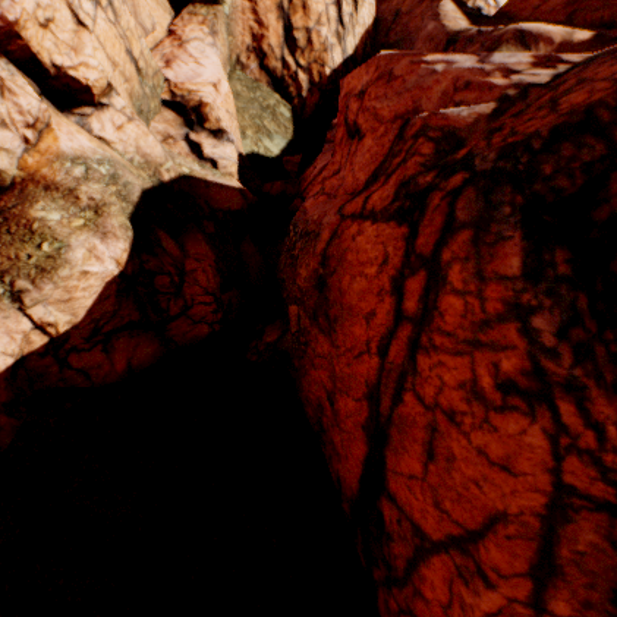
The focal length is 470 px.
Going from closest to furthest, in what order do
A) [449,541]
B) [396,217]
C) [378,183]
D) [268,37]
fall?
[449,541]
[396,217]
[378,183]
[268,37]

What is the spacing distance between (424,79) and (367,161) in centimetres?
229

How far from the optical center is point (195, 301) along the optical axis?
14128mm

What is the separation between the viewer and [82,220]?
1287 centimetres

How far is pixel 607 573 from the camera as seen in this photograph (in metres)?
6.67

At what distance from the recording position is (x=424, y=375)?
879 centimetres

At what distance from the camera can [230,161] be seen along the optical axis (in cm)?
1959

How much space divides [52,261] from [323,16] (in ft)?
72.1

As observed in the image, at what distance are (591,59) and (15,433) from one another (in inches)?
586

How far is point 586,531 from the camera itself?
6.78 meters

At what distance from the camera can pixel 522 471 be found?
23.4 feet

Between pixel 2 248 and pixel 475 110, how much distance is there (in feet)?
39.4

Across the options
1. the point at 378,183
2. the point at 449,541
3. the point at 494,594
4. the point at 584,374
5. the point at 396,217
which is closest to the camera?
the point at 584,374

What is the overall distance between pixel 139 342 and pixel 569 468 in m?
10.8

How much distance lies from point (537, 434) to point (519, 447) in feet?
1.13

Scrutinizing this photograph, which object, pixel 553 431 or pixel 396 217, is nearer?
pixel 553 431

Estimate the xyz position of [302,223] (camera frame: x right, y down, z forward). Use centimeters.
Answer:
(-21, -248, 1384)

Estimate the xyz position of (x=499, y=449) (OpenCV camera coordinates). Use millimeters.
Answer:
(2950, 2204, 7457)

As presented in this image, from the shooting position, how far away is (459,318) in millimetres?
7982

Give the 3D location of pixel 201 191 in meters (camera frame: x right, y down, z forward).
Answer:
(-3.95, -4.27, 17.04)

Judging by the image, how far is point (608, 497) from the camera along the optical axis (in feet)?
21.3

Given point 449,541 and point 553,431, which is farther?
point 449,541

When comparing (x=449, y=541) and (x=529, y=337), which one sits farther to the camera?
(x=449, y=541)
